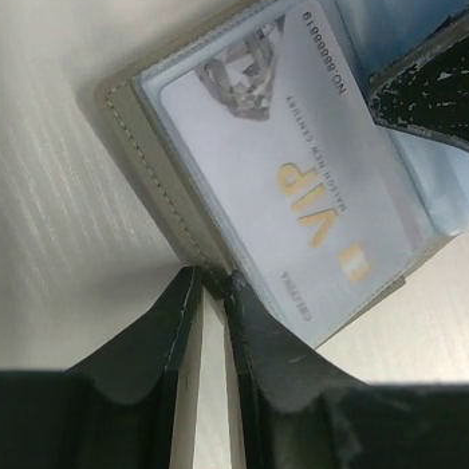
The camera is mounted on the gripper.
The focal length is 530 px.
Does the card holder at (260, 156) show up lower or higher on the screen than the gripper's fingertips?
higher
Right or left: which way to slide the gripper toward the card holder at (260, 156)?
right
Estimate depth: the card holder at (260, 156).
5.7 inches
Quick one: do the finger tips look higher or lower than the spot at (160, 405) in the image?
higher
